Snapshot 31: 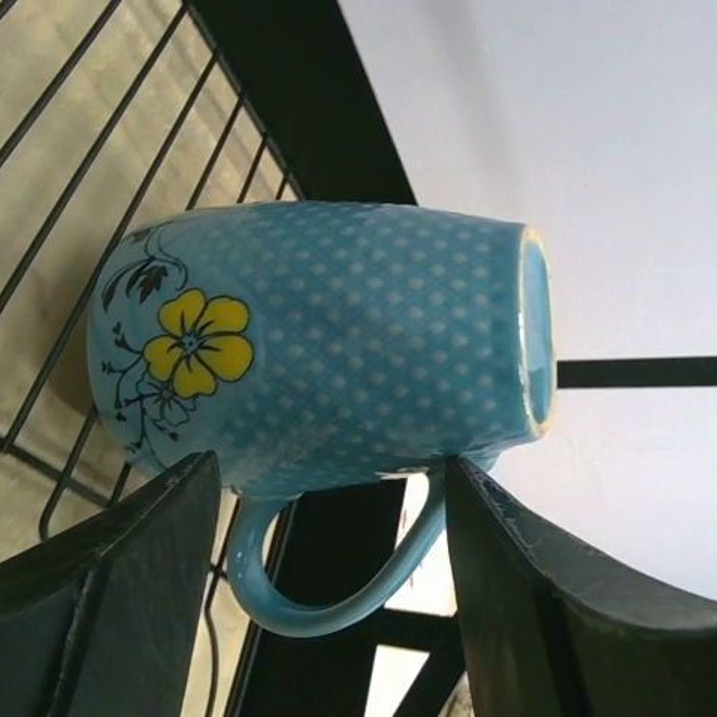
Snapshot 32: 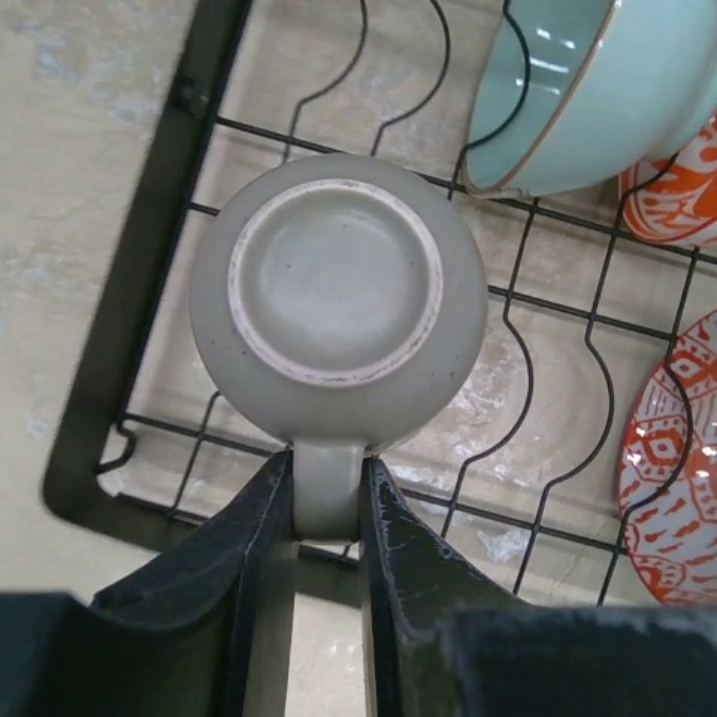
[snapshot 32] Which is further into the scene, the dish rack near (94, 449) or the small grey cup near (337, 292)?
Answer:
The dish rack
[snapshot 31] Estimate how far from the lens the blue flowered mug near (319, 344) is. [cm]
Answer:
13.9 cm
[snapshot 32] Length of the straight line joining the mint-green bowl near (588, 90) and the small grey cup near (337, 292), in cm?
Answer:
11.3 cm
